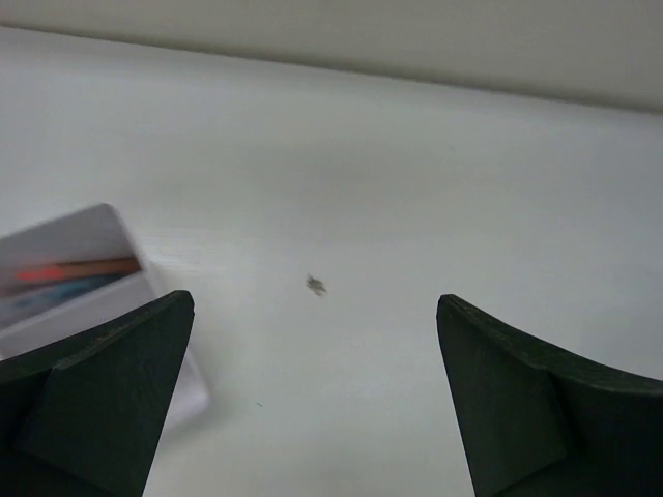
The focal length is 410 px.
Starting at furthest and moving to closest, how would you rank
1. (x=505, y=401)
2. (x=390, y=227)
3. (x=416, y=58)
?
(x=416, y=58) > (x=390, y=227) > (x=505, y=401)

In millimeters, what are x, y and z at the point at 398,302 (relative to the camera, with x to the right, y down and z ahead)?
(73, 49, 418)

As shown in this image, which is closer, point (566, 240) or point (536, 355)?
point (536, 355)

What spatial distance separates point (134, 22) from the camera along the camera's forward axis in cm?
39.5

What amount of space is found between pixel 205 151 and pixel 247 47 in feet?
0.423

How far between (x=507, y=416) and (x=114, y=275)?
12.24 inches

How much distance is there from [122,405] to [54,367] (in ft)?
0.088

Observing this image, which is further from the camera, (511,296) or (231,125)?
(511,296)

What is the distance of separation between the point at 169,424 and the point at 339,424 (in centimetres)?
14.9

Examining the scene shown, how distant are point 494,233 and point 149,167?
1.246 feet

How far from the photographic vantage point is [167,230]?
381 millimetres

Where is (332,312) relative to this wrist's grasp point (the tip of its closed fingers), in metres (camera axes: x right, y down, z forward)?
(0.010, 0.039, 0.249)

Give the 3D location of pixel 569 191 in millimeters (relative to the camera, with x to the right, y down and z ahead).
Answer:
(309, -82, 513)

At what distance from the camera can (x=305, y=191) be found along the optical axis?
424 mm

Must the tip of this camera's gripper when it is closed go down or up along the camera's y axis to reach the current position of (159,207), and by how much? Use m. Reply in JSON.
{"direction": "up", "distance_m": 0.062}

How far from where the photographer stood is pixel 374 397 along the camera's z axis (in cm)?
38.7

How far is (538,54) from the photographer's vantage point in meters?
0.471

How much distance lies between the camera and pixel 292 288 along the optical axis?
0.396m

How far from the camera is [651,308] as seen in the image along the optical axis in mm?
497

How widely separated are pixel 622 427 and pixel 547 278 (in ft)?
1.536

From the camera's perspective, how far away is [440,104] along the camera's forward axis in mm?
496

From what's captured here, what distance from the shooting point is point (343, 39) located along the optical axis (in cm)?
43.3

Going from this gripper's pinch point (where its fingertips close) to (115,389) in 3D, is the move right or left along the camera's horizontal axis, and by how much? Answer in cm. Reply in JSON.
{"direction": "left", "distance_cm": 4.6}

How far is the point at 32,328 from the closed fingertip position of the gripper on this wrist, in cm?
20.1

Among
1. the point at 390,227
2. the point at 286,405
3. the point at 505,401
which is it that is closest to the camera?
the point at 505,401

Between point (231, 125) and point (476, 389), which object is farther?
point (231, 125)

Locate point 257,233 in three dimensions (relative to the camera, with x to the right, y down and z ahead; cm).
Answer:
(-6.9, -2.1, 40.1)
